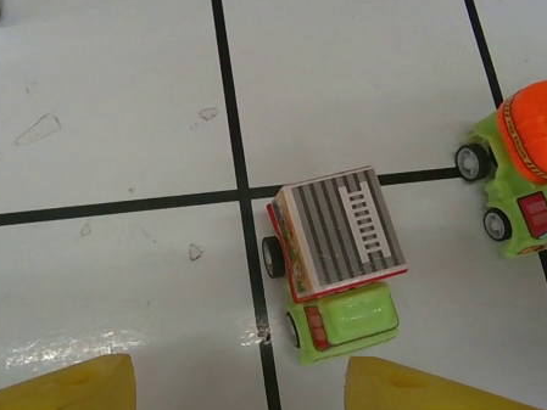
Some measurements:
**Seen from the camera, which is farther off, the spot at (62, 135) or the spot at (444, 106)?**
spot at (444, 106)

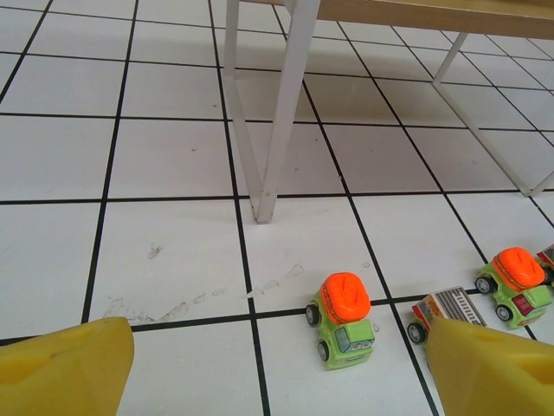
**Seen from the camera, which is farther off, the spot at (139, 133) or the spot at (382, 140)?**
spot at (382, 140)

